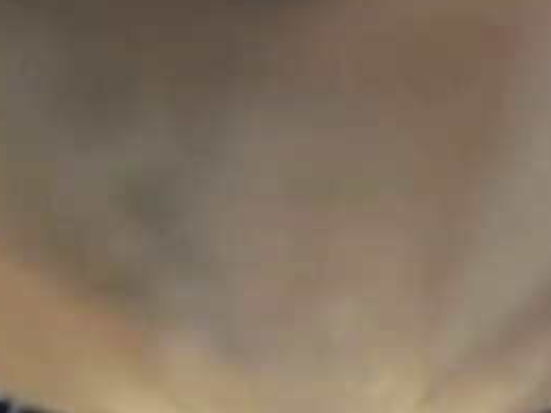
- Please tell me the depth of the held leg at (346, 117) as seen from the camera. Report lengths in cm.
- 5.5 centimetres
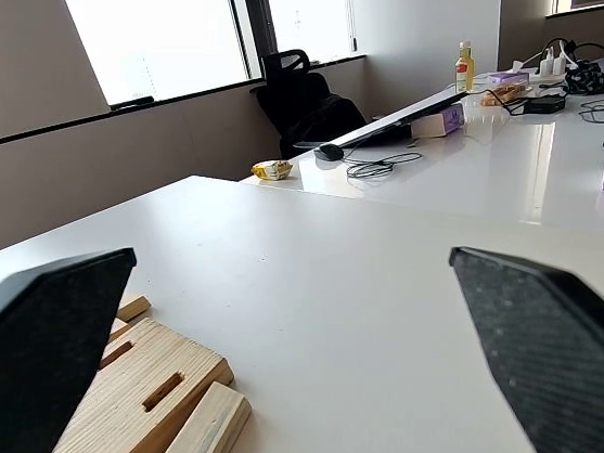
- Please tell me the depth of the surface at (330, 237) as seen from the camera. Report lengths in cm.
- 50.6 centimetres
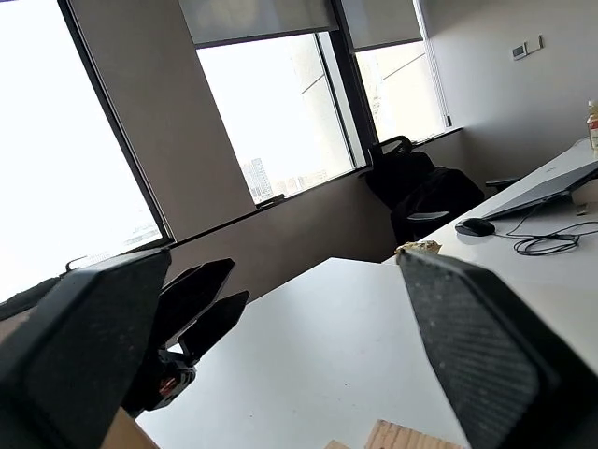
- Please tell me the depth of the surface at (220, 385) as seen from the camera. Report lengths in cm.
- 53.2 centimetres
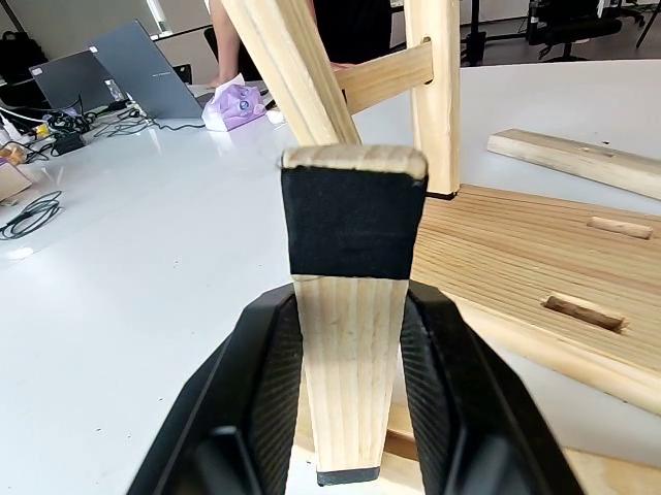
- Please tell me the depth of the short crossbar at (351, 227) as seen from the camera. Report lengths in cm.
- 6.9 centimetres
